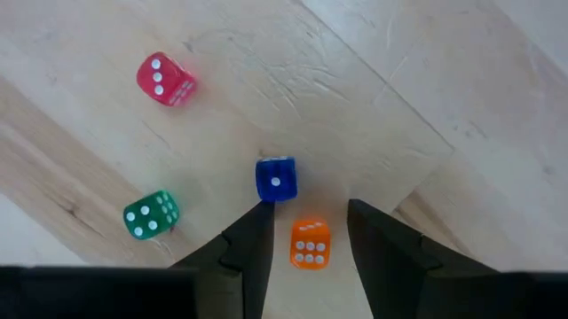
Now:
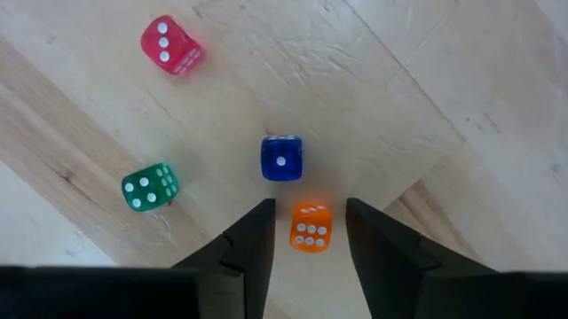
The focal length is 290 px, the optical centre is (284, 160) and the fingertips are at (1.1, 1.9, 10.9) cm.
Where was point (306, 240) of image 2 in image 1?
[306, 258]
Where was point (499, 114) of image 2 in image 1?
[484, 121]
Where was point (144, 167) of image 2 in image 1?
[145, 195]
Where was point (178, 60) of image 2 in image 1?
[172, 92]
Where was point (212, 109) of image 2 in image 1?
[207, 136]
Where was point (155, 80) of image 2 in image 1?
[152, 112]
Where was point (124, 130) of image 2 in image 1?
[125, 162]
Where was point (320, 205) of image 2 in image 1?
[317, 221]
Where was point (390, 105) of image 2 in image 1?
[378, 120]
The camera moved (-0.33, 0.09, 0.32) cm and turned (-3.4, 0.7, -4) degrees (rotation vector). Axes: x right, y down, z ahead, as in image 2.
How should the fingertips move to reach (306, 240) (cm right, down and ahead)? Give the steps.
Same point in image 1: (306, 258)
Lens distortion: small
Without the rotation = (306, 258) rotated by (3.4, -0.7, 4) degrees = (296, 240)
Disparity in x = 296 - 306 = -10 px
Pixels from centre = 296 - 284 = 12 px
Depth = (focal length * move right - pixels from centre * move ahead) / disparity = (290 * (-0.33) - 12 * 0.32) / (-10) = (-95.7 - 3.84) / (-10) = -99.54 / (-10) = 10.0 cm
Right of the camera = (x - centre x) * depth / focal length = (306 - 284) * 10.0 / 290 = 0.8 cm
Down from the camera = (y - centre y) * depth / focal length = (240 - 160) * 10.0 / 290 = 2.8 cm
Offset = (right, down, depth) - fingertips = (0.8, 2.8, 10.0) - (1.1, 1.9, 10.9) = (-0.3, 0.9, -0.9) cm
Would the fingertips close on that exact spot? yes
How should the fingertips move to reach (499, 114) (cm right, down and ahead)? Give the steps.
Same point in image 1: (484, 121)
Lens distortion: small
Without the rotation = (484, 121) rotated by (3.4, -0.7, 4) degrees = (483, 118)
Disparity in x = 483 - 499 = -16 px
Pixels from centre = 483 - 284 = 199 px
Depth = (focal length * move right - pixels from centre * move ahead) / disparity = (290 * (-0.33) - 199 * 0.32) / (-16) = (-95.7 - 63.68) / (-16) = -159.38 / (-16) = 10.0 cm
Right of the camera = (x - centre x) * depth / focal length = (499 - 284) * 10.0 / 290 = 7.4 cm
Down from the camera = (y - centre y) * depth / focal length = (114 - 160) * 10.0 / 290 = -1.6 cm
Offset = (right, down, depth) - fingertips = (7.4, -1.6, 10.0) - (1.1, 1.9, 10.9) = (6.3, -3.5, -0.9) cm
Would the fingertips close on that exact spot? no
